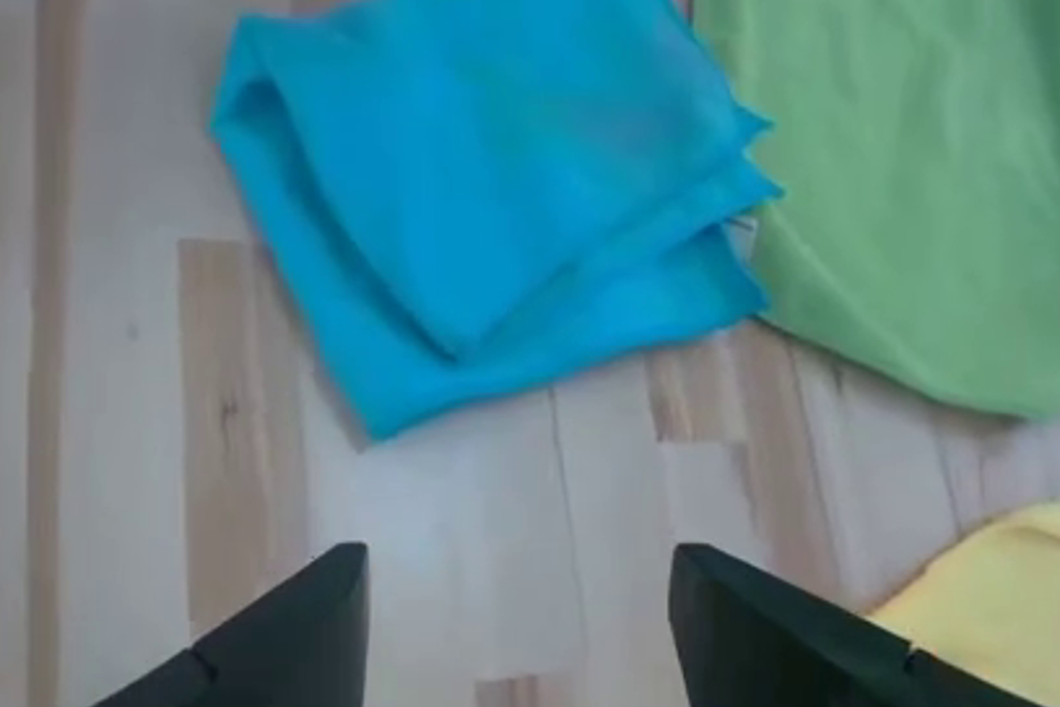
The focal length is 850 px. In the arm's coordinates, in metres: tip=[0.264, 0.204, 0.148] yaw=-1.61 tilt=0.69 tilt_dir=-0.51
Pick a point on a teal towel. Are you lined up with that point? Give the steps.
Teal towel: pixel (479, 178)
Where the gripper would land if lowered straight down: (289, 612)
Offset right in the picture ~ 0.062 m
Offset up in the picture ~ 0.157 m
Picture right, in the arm's axes = (cos(yaw), sin(yaw)) = (cos(-1.61), sin(-1.61)) = (-0.039, -0.999)
Picture up, in the arm's axes = (-sin(yaw), cos(yaw)) = (0.999, -0.039)
Move = offset right * picture right + offset up * picture up = 0.062 * (-0.039, -0.999) + 0.157 * (0.999, -0.039) = (0.154, -0.068) m
Target = tip + move = (0.264, 0.204) + (0.154, -0.068) = (0.418, 0.136) m
Distance to move = sqrt(0.154**2 + (-0.068)**2) = 0.168 m
Lined up (within 0.02 m)? 0.168 >= 0.02, so no
